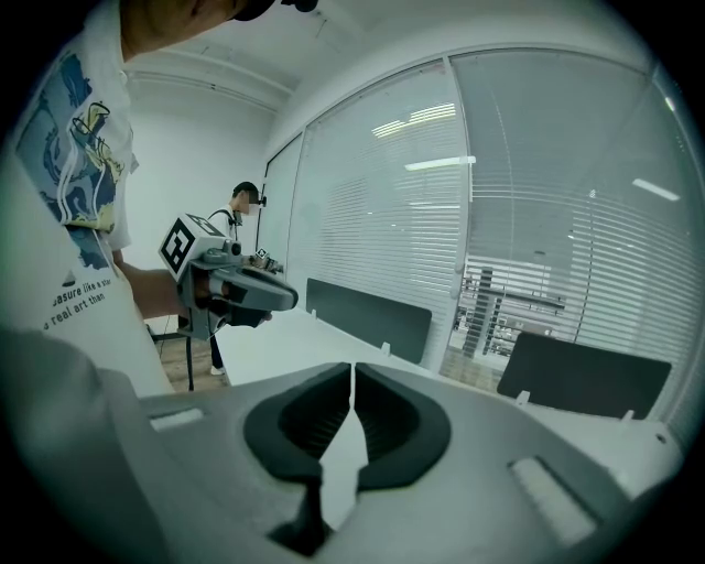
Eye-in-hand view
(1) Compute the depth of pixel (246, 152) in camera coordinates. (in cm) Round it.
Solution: roughly 174 cm
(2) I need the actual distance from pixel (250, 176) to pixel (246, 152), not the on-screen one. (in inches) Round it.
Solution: roughly 15 in
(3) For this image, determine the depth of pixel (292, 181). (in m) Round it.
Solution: roughly 1.37 m
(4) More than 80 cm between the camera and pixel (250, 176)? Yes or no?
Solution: yes
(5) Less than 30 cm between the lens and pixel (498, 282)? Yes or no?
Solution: no
